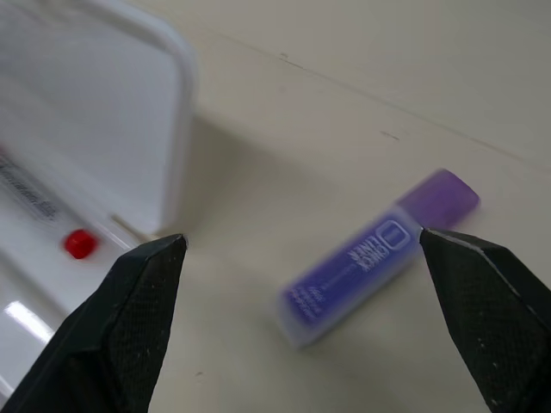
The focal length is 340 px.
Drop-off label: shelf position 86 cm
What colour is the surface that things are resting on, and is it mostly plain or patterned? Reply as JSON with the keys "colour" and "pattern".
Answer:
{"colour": "cream", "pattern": "mostly plain"}
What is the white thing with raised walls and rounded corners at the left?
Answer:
It is a white plastic container, like a bin or tray.
What depth does the camera see the spot at column 25, row 253 at (cm)? No need to be exact. Leave out the unit.
Answer:
17
What's the distance from my viewpoint to the purple highlighter near column 372, row 259 (cm)? No need to be exact. Leave out the unit.
Answer:
15
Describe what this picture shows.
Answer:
Two dark gripper fingers reach over a pale surface where a purple capped stick lies near a white container holding a slim object with a red end.
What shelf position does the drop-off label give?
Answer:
The label gives a shelf position of 86 cm.
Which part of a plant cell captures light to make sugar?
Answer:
The chloroplast
